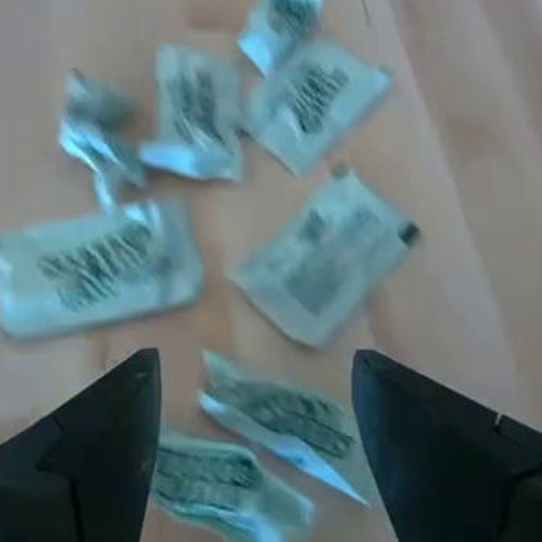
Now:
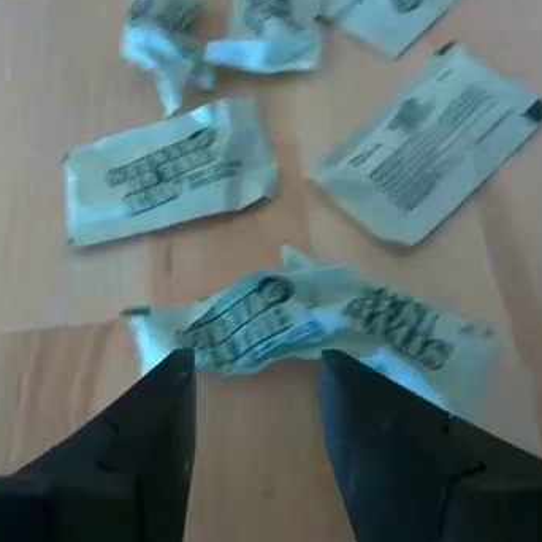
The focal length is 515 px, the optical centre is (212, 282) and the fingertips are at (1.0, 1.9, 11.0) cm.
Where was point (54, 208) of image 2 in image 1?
out of view
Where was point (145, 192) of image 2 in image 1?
[80, 285]
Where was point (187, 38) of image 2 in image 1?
[120, 137]
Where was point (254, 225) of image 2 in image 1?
[183, 322]
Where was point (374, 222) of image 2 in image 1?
[288, 325]
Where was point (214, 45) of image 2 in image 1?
[147, 147]
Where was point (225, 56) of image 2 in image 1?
[157, 159]
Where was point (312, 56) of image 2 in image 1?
[236, 168]
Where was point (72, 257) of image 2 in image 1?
[6, 348]
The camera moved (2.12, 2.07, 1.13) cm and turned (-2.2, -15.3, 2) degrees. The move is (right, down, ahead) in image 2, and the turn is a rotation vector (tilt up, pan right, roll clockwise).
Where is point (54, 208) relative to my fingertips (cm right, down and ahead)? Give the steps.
Match in image 1: out of view, so can't triangulate
Depth ≈ 14.8 cm
Right of the camera = (x - centre x) × depth / focal length = (54 - 212) × 14.8 / 515 = -4.5 cm
Down from the camera = (y - centre y) × depth / focal length = (208 - 282) × 14.8 / 515 = -2.1 cm
Offset = (right, down, depth) - fingertips = (-4.5, -2.1, 14.8) - (1.0, 1.9, 11.0) = (-5.5, -4.0, 3.8) cm
Between the fingers? no
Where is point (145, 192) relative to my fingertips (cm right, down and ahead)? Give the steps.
Match in image 1: (80, 285)
Lens distortion: small
With the camera's turn undone = (80, 285) rotated by (2.2, 15.3, -2) degrees = (220, 267)
Disparity in x = 220 - 145 = 75 px
Pixels from centre = 220 - 212 = 8 px
Depth = (focal length × move right - pixels from centre × move ahead) / disparity = (515 × 2.12 - 8 × 1.13) / 75 = (1091.8 - 9.04) / 75 = 1082.76 / 75 = 14.4 cm
Right of the camera = (x - centre x) × depth / focal length = (145 - 212) × 14.4 / 515 = -1.9 cm
Down from the camera = (y - centre y) × depth / focal length = (192 - 282) × 14.4 / 515 = -2.5 cm
Offset = (right, down, depth) - fingertips = (-1.9, -2.5, 14.4) - (1.0, 1.9, 11.0) = (-2.9, -4.4, 3.4) cm
Between the fingers? no
